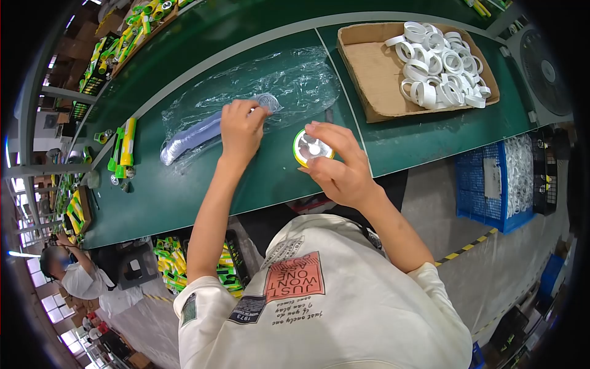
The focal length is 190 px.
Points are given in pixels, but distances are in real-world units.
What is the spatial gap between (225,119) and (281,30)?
0.307 m

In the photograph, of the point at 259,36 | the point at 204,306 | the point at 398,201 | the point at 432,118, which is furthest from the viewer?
the point at 398,201

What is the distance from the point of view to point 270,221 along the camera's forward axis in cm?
56.6

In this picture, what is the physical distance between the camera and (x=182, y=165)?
1.419 ft

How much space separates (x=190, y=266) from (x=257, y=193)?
0.701 feet

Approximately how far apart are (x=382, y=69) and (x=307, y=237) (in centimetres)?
42.4

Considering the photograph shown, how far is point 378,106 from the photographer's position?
0.337m

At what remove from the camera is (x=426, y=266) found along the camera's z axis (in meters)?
0.280

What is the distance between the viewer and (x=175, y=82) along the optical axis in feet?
1.376

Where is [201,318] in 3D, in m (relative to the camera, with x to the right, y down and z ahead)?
(-0.140, 0.196, 0.213)

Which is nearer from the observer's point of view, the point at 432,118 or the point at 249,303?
the point at 249,303

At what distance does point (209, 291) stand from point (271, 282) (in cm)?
10.8

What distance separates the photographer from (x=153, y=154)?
17.77 inches

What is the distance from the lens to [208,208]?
326 mm

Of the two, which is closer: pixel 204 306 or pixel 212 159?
pixel 204 306

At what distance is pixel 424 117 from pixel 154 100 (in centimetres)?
75.4

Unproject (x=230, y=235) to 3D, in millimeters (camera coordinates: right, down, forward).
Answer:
(-428, 304, 1197)

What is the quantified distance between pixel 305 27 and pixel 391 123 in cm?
32.3

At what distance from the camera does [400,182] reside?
520 millimetres

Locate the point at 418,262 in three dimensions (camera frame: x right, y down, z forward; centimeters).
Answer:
(24.9, 14.5, 29.8)

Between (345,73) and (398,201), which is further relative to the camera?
(398,201)

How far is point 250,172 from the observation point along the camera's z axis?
0.411 m

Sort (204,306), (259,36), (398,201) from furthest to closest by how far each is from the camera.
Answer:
(398,201) → (259,36) → (204,306)
